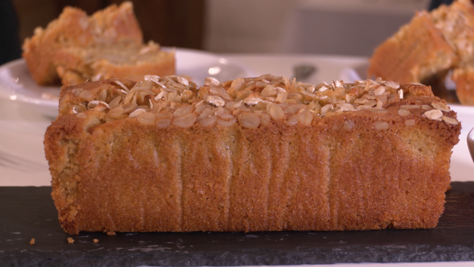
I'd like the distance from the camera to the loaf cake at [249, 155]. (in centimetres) 33.8 centimetres
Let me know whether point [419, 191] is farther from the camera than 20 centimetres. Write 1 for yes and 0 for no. 1
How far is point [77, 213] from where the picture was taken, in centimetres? 33.9 centimetres
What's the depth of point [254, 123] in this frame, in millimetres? 330 millimetres
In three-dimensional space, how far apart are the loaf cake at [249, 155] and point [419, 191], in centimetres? 9.5 centimetres
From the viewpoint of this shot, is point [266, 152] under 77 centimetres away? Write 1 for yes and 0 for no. 1
